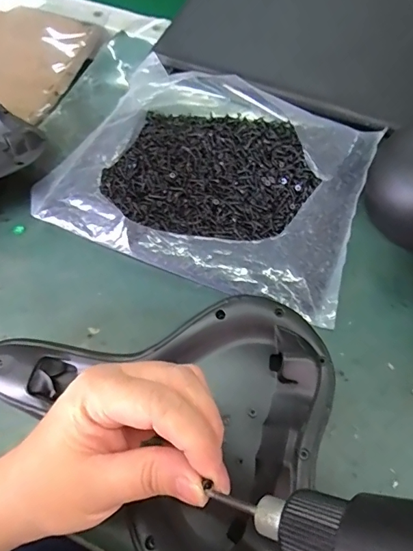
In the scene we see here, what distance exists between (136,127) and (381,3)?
532 mm

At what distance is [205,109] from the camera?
1.567 ft

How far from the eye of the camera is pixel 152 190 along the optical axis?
42.3cm

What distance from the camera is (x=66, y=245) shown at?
0.42 m

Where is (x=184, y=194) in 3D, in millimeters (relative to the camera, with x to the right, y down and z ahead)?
(-22, -80, 426)

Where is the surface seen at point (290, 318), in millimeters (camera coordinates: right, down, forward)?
(62, 32, 316)

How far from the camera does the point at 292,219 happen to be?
404 millimetres

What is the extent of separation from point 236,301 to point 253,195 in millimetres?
146

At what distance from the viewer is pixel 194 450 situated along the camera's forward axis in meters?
0.18

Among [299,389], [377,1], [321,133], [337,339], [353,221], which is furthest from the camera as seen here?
[377,1]

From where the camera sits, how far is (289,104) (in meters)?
0.48

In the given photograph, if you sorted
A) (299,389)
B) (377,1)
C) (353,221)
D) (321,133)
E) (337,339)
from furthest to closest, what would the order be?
(377,1), (321,133), (353,221), (337,339), (299,389)

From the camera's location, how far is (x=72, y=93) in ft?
1.68

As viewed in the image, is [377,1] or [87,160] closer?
[87,160]

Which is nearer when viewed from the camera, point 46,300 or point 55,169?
point 46,300

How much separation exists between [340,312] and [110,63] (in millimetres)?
398

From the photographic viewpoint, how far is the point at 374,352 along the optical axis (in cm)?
36.8

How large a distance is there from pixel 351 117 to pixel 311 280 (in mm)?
198

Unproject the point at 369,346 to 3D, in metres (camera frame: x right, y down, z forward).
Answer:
(0.140, 0.061, 0.369)

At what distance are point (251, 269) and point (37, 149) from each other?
23.9cm

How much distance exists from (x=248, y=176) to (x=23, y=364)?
10.56 inches

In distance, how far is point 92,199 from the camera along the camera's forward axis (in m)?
0.41

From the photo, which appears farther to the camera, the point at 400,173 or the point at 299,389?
the point at 400,173
